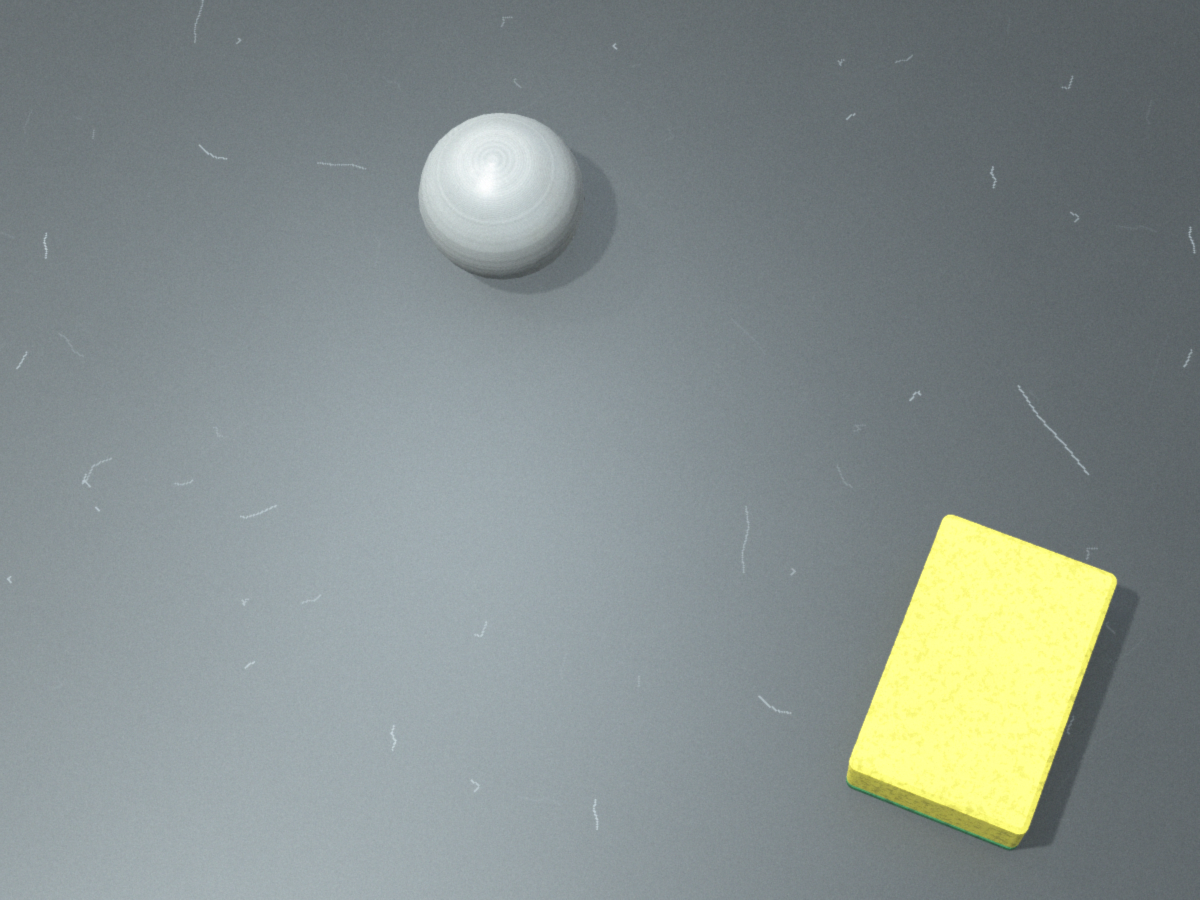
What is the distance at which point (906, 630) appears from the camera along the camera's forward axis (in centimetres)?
86.0

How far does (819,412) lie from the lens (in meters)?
0.93

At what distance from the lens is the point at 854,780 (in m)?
0.86

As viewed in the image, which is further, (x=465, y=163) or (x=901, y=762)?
(x=465, y=163)

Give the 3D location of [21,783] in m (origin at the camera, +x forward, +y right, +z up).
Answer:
(0.901, -0.225, -0.129)

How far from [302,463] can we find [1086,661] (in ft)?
1.05

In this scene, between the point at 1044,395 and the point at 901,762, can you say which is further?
the point at 1044,395

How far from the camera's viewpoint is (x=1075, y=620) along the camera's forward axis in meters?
0.86

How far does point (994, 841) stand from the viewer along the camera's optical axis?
0.86m

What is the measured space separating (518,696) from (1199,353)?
304 mm

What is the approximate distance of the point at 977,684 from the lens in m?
0.85

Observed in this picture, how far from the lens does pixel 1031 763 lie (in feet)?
2.76

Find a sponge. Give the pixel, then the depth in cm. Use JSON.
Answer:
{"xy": [980, 682], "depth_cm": 85.2}

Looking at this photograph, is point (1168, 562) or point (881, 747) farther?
point (1168, 562)

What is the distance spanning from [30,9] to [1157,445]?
51.6cm

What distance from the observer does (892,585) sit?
906mm

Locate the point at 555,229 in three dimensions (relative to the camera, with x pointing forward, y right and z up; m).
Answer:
(0.915, -0.018, 0.087)

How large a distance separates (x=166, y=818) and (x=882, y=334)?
0.34 meters
